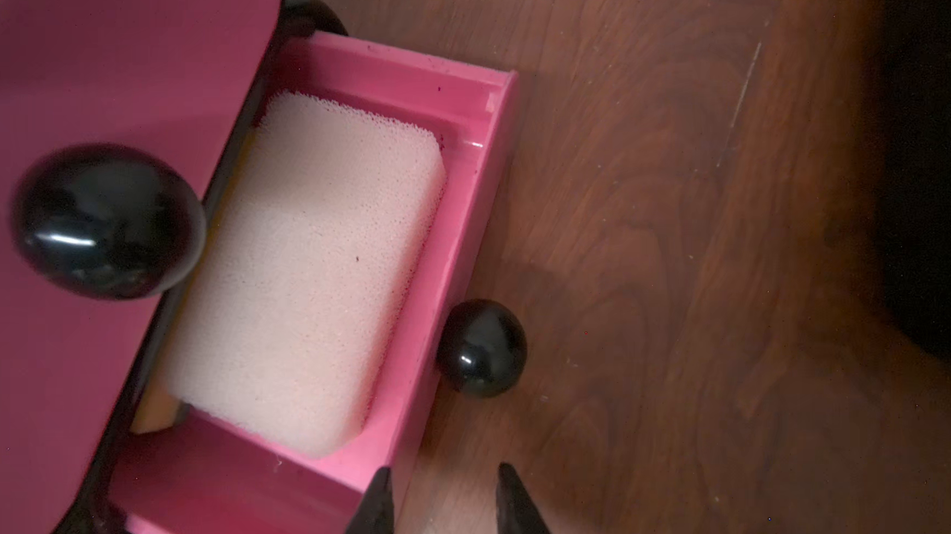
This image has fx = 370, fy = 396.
The alignment correction needed for the pink plastic drawer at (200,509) in the end effector's frame is 80 mm to the left and 28 mm down.
Seen from the wrist camera, the pale sponge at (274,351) sits off the gripper axis vertically, at 12 mm up.
In the pointing direction, the distance still to close between the jaws and the pale sponge is 38 mm.
The vertical component of the round black knob at (110,222)'s offset from the gripper axis, in the wrist image, is 65 mm up.
The lateral move that lines the hand up with the pale sponge is 59 mm to the left.
In the pointing direction, the distance still to close between the jaws and the pink plastic drawer is 12 mm.
